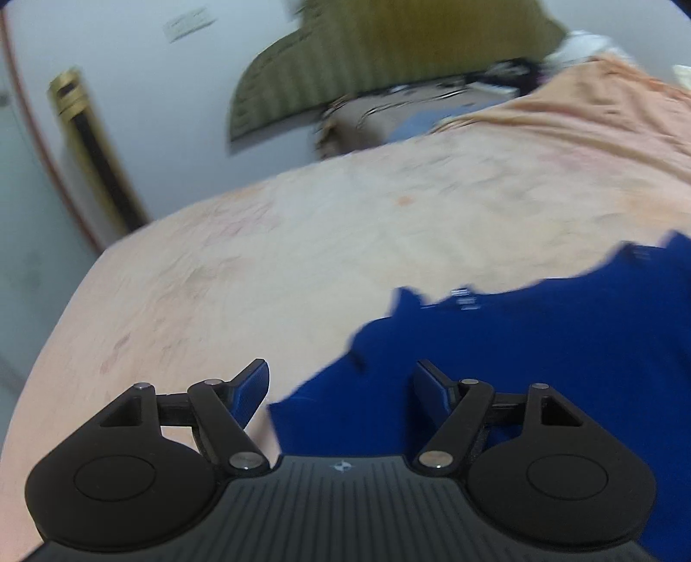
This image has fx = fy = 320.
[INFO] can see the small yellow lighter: N
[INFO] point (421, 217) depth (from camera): 32cm
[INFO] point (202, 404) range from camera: 8cm
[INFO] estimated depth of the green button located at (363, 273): Not found
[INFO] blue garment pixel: (518, 346)
